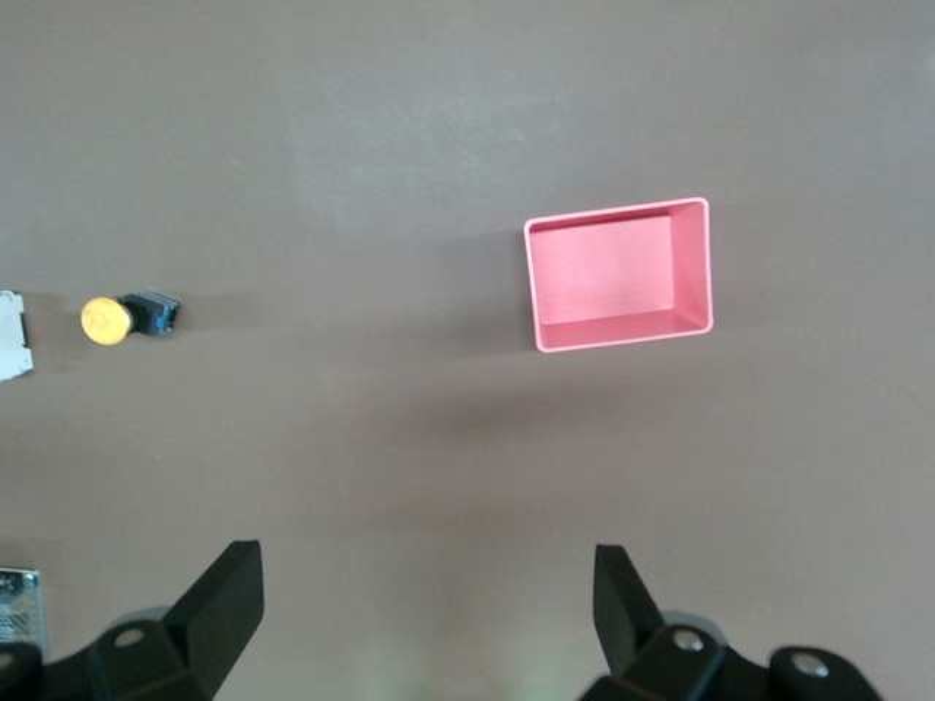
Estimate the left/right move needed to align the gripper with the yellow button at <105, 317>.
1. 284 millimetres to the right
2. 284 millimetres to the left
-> 2
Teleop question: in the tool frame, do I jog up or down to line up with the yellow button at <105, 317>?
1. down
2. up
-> 2
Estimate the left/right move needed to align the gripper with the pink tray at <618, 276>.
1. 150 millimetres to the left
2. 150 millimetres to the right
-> 2
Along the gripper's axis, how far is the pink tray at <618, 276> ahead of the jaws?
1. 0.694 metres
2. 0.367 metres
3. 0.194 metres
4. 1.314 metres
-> 2
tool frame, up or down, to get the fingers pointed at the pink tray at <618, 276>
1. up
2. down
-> 1
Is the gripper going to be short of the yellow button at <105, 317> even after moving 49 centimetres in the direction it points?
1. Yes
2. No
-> 2
